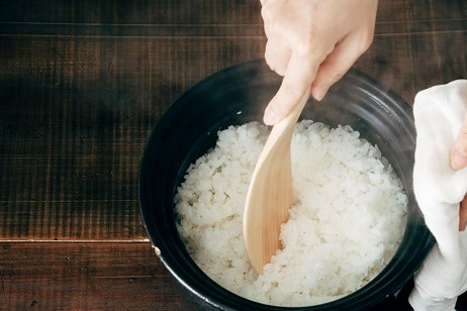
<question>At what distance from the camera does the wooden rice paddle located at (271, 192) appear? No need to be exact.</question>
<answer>approx. 35in</answer>
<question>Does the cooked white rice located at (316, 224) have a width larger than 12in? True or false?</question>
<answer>false</answer>
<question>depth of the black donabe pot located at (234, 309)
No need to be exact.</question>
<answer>approx. 32in</answer>
